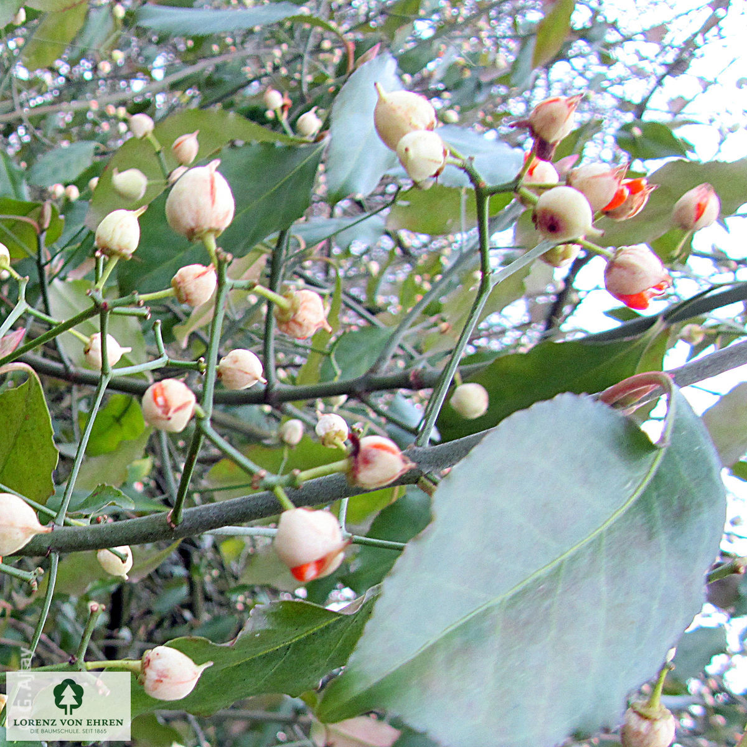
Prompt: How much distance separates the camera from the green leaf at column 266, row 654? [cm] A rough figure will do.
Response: roughly 13 centimeters

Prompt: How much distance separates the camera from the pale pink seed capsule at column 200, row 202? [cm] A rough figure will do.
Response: roughly 11 centimeters

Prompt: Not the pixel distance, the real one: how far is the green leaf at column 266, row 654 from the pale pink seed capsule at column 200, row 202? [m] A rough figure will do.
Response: roughly 0.05 meters

